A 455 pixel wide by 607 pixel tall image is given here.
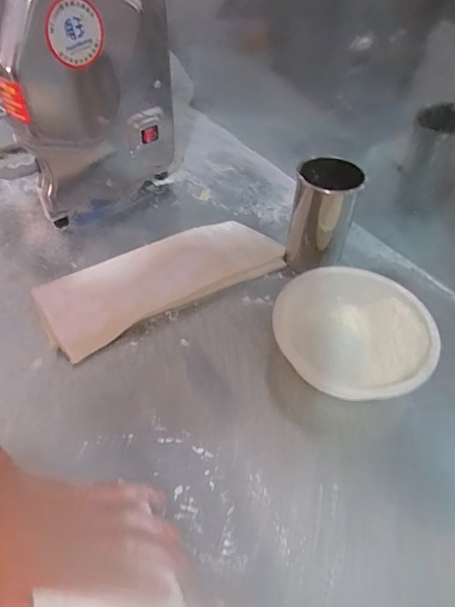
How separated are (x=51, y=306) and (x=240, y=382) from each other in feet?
0.90

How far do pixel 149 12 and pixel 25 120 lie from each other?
9.72 inches

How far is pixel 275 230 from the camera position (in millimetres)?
761

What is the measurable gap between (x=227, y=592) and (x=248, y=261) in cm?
43.1

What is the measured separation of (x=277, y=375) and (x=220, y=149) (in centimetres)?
61.0

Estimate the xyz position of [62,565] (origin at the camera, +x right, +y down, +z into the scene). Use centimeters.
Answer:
(-13.9, 22.1, 36.5)

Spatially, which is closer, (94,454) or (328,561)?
(328,561)

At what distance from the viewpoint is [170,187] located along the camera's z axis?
83.8 centimetres

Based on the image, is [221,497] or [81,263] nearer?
[221,497]

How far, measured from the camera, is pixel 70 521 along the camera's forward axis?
15.04 inches

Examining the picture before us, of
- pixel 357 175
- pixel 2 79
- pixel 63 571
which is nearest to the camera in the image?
pixel 63 571

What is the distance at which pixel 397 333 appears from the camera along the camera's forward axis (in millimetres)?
562

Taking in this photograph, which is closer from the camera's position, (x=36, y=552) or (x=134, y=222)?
(x=36, y=552)

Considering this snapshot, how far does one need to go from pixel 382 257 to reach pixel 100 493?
540 millimetres

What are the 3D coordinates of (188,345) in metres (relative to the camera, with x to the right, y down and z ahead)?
(-0.051, 0.056, 0.571)

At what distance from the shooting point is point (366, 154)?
88.2cm

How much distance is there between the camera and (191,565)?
0.40 metres

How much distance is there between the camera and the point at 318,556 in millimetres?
411

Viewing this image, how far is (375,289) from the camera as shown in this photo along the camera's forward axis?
594mm

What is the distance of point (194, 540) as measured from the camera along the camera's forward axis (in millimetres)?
413

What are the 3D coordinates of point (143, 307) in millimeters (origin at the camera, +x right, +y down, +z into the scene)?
(-119, 5, 611)

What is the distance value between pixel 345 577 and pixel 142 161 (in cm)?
66.5

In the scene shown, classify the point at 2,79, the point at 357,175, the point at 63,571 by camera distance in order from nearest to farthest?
the point at 63,571 → the point at 2,79 → the point at 357,175
